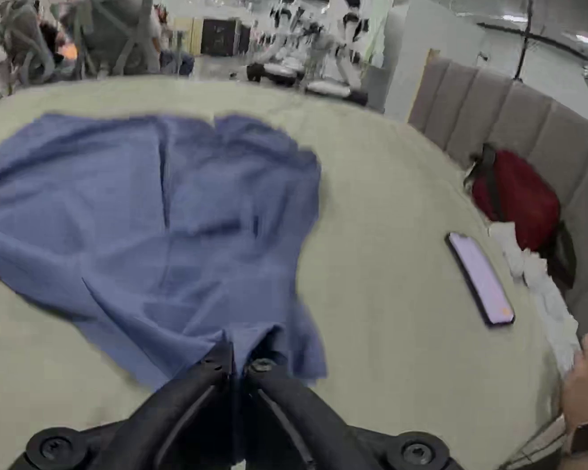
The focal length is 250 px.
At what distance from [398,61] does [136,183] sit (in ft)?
10.221

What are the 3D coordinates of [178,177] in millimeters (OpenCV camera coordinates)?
(-127, -65, 258)

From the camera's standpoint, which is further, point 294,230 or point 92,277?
point 294,230

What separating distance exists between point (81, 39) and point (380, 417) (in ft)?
4.937

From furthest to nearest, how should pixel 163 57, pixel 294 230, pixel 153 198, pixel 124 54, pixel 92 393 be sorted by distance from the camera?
pixel 163 57
pixel 124 54
pixel 294 230
pixel 153 198
pixel 92 393

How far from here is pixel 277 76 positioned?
3040mm

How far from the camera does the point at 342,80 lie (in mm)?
2702

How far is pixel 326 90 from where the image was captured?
247.1 centimetres

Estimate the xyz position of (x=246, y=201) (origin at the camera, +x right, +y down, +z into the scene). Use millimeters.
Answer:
(-50, -36, 264)

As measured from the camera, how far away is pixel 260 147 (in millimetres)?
352

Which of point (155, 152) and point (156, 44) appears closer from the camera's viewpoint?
point (155, 152)

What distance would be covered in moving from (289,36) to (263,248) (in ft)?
11.975

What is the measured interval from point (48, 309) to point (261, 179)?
26.3cm

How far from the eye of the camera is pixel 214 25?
4.933 meters

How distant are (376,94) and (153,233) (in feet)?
11.364

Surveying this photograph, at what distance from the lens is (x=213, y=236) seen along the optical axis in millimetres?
219

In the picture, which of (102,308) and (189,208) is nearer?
(102,308)

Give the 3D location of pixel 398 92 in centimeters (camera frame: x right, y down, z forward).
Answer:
(129.2, -162.8, 253.5)

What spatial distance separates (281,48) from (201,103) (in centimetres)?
328.9

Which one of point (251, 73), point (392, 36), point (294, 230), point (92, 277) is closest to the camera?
point (92, 277)

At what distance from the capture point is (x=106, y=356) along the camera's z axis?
0.389 feet

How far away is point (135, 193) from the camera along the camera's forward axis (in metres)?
0.216

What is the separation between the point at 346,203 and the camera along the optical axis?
1.139 ft
